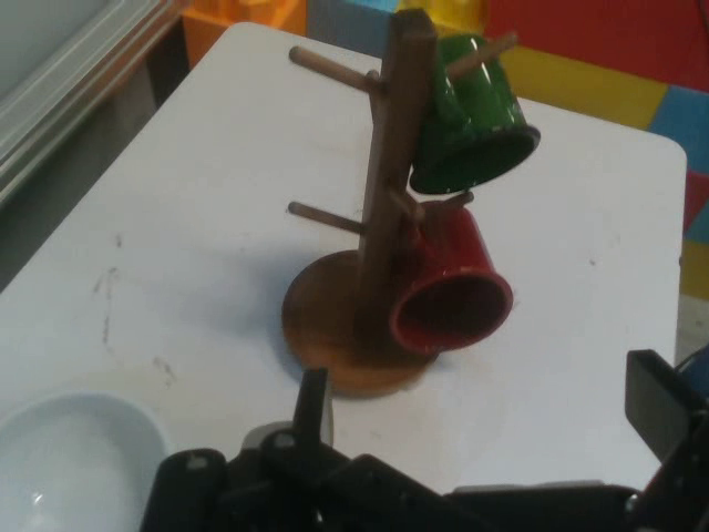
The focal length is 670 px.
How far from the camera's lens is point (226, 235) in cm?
67.0

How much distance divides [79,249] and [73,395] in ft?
0.639

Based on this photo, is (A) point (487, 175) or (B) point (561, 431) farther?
(B) point (561, 431)

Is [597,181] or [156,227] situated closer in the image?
[156,227]

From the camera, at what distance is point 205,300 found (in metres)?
0.620

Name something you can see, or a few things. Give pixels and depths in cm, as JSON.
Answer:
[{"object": "bowl", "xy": [65, 460], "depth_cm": 49.4}, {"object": "mug tree", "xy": [389, 201], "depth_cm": 46.6}, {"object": "green mug", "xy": [470, 116], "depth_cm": 41.9}]

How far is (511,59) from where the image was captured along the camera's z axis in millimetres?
1099

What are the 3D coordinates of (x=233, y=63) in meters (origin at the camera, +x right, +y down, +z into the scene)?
(-0.151, -0.249, 0.833)

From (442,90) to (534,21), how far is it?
2.395 feet

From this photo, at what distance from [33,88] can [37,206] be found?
6.77 inches

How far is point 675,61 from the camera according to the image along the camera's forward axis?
1021 mm

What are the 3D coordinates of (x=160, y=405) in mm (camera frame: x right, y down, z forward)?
(-160, 115, 553)

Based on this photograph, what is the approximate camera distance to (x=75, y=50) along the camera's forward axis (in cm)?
87.1

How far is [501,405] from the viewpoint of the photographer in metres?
0.580

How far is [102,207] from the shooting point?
26.67 inches

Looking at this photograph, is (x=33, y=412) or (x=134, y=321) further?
(x=134, y=321)

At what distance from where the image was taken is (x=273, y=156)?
2.440 ft

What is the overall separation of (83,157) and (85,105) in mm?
166
